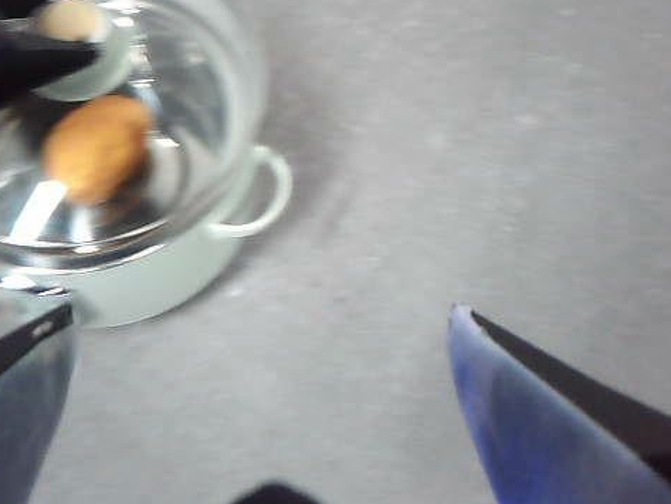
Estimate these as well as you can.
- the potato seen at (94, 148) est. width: 86 mm
